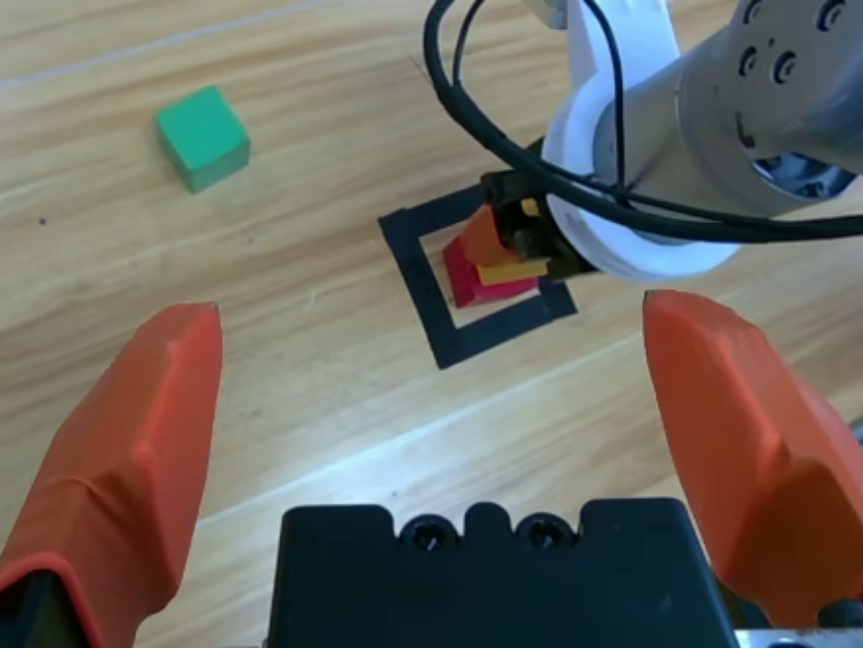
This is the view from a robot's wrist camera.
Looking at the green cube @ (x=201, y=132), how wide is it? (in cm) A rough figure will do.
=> 4 cm
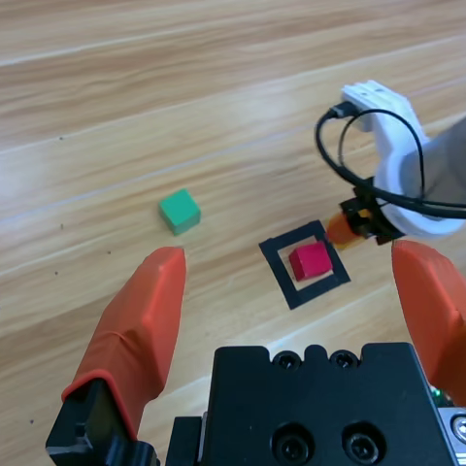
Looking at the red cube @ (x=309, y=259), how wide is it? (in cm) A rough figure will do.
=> 5 cm
